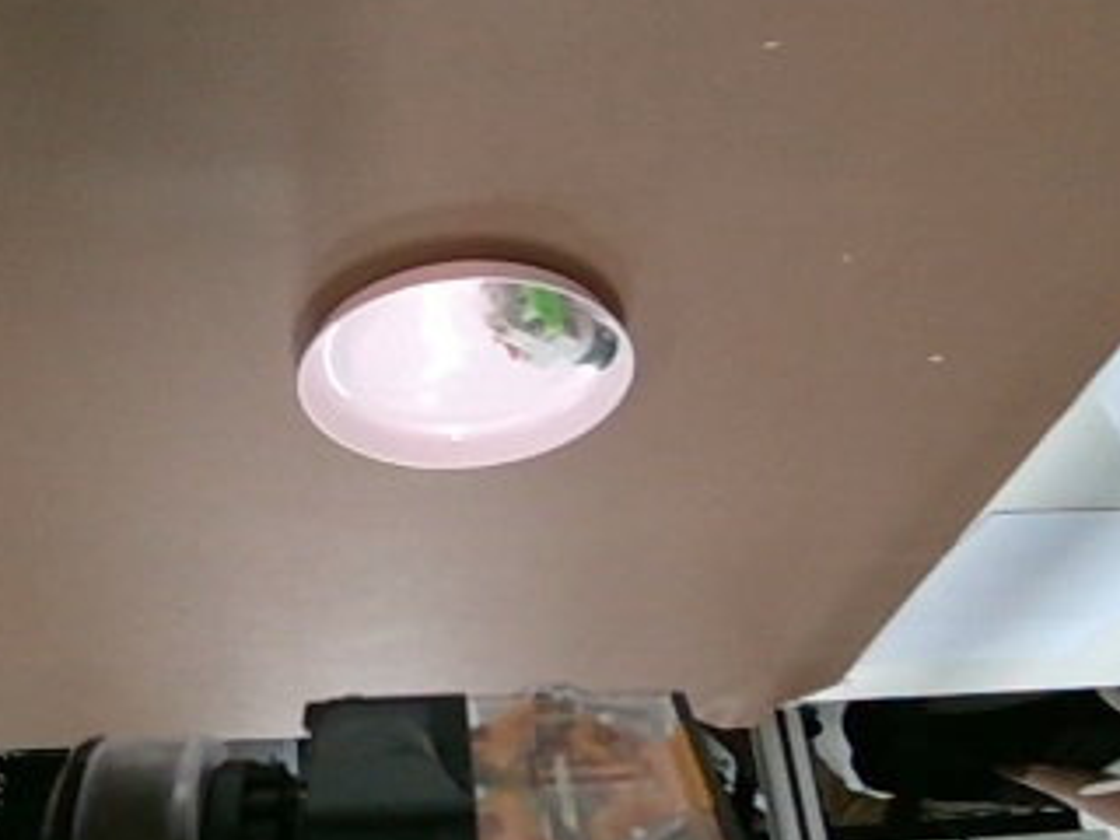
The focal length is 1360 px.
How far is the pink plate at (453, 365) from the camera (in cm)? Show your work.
Real size ≈ 17.7 cm
Edge pixels: (302, 365), (631, 365)
Size in pixels = 631 − 302 = 329 px
Depth = focal length × real size ÷ size in pixels = 1360 × 17.7 ÷ 329 = 73.2 cm
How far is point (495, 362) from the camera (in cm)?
73.3
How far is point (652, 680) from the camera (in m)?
1.21
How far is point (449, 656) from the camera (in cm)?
111.7
